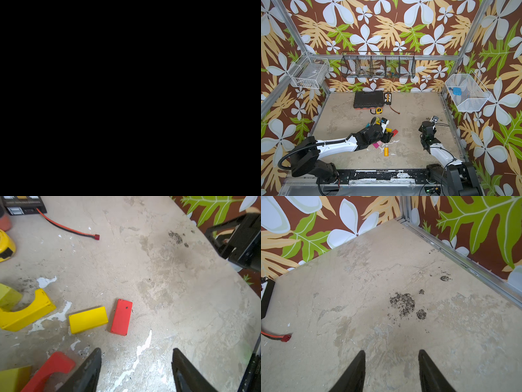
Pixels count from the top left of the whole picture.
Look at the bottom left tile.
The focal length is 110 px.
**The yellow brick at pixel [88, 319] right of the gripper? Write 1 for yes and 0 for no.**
0

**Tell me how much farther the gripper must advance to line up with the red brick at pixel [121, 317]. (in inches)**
4.0 inches

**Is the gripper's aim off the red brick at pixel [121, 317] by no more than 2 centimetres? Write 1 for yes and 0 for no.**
0

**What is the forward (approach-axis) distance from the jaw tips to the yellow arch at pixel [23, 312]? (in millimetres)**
63 millimetres

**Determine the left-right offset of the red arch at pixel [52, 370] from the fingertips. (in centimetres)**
Left 10.3 centimetres

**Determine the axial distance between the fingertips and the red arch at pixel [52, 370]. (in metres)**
0.020 metres

